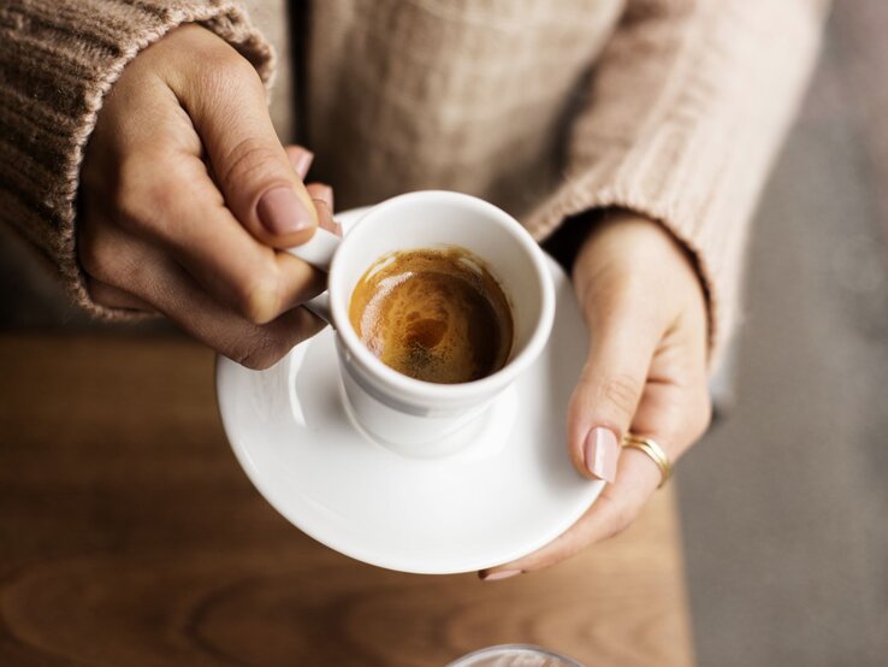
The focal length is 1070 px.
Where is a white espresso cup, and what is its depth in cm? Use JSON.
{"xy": [428, 229], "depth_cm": 31.5}
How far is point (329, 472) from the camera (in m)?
0.325
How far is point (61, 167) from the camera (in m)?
0.298
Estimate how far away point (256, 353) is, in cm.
31.0
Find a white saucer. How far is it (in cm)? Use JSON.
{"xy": [404, 489], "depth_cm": 32.7}
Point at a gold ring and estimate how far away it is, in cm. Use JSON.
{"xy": [651, 454], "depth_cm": 35.4}
